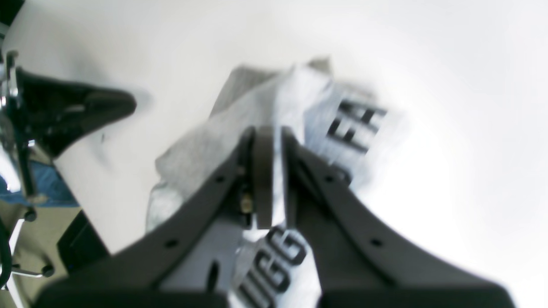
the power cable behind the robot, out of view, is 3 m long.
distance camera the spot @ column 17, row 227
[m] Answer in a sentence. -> It's about 1.567 metres away.
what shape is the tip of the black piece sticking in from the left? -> it's rounded and narrows to a blunt point.
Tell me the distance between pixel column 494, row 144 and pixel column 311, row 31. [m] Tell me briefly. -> Looks like 0.204 metres.
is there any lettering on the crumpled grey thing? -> yes, there is
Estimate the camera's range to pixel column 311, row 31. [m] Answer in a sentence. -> It's about 0.271 metres away.
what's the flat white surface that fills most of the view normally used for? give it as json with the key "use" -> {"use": "putting things on"}
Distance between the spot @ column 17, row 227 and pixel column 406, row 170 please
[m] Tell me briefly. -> Estimated: 2.299 metres.
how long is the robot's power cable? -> the power cable is 3 m long.
